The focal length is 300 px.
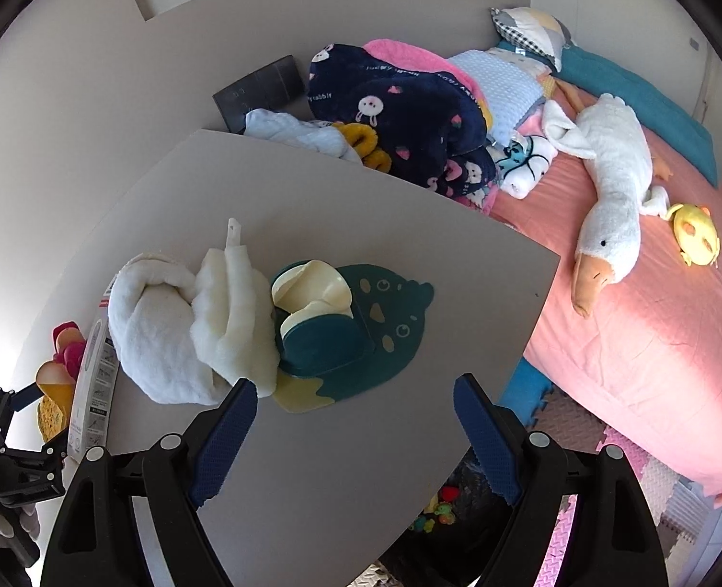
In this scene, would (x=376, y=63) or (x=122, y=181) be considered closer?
(x=122, y=181)

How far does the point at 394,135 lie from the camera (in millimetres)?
352

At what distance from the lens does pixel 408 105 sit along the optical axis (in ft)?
1.089

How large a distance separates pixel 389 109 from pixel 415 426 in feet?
1.240

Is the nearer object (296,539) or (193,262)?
(296,539)

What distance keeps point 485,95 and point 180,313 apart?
68.9 cm

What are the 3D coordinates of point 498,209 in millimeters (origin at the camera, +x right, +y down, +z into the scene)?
(279, -172, 537)

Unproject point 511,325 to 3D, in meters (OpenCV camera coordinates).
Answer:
(0.086, 0.018, 0.152)

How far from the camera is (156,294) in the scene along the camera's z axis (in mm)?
123

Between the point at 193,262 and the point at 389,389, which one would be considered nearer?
the point at 389,389

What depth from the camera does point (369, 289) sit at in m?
0.174

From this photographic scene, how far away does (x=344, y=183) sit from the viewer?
8.88 inches

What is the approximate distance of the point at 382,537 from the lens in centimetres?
10.7

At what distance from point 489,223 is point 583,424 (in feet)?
3.045

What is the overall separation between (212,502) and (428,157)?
0.412 metres

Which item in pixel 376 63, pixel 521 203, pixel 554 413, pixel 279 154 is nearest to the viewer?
pixel 279 154

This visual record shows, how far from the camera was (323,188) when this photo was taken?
0.227 metres

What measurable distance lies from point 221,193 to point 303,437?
232 mm

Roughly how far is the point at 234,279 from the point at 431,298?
108mm

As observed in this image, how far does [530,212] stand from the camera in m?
0.518

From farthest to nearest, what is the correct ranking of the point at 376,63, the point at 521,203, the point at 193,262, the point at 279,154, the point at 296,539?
the point at 521,203
the point at 376,63
the point at 279,154
the point at 193,262
the point at 296,539

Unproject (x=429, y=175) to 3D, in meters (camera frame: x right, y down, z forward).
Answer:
(0.093, -0.158, 0.365)

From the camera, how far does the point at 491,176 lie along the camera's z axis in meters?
0.412
